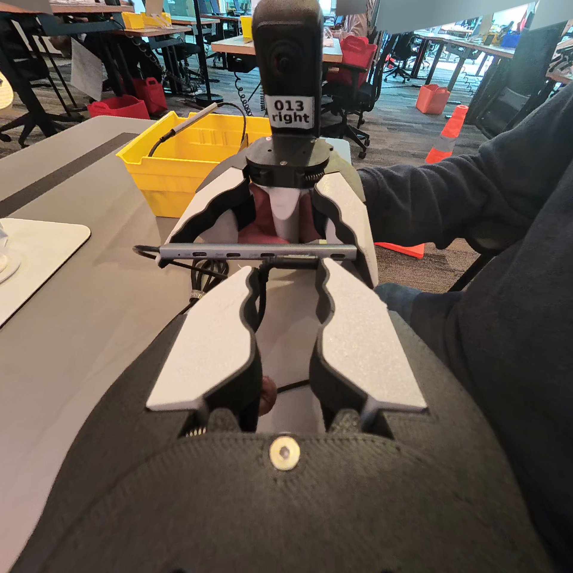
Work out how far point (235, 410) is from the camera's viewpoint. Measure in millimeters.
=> Somewhere near 73 millimeters.
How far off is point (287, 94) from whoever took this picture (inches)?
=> I'd estimate 7.3 inches.
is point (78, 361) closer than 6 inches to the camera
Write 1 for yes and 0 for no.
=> 0
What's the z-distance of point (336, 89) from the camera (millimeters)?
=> Roughly 2082 millimeters from the viewpoint.
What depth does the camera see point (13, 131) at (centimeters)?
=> Somewhere near 232.7 centimeters.
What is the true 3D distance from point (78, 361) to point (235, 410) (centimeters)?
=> Around 26.1 centimeters.
